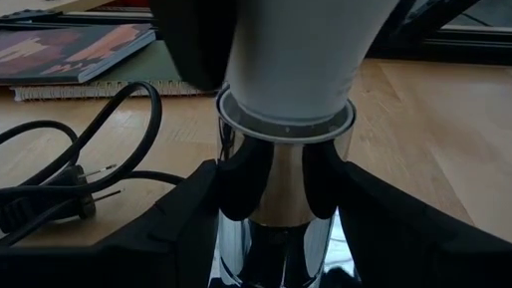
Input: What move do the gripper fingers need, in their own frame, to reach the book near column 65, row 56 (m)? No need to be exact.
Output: 0.19 m to the left, 0.01 m up and 0.21 m forward to reach the book near column 65, row 56.
